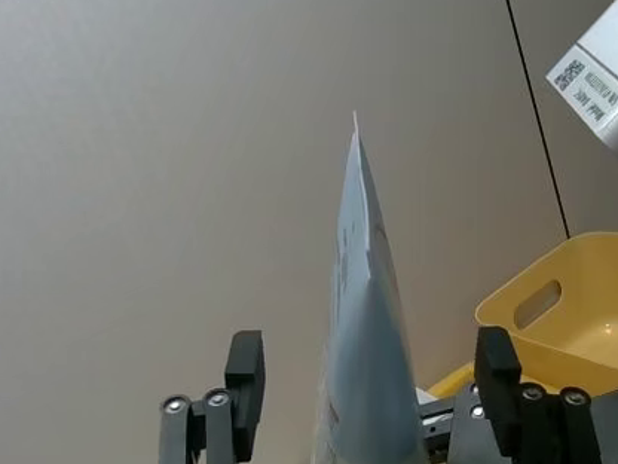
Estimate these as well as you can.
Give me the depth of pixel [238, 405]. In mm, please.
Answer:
Depth: 152mm.
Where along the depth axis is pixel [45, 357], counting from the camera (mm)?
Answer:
Depth: 423mm.
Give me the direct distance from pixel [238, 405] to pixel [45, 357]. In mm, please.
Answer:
About 322mm, straight-line.
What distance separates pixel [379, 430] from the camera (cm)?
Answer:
Roughly 15.6cm.
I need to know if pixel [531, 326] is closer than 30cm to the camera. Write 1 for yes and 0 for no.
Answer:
0
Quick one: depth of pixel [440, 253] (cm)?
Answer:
56.8cm.
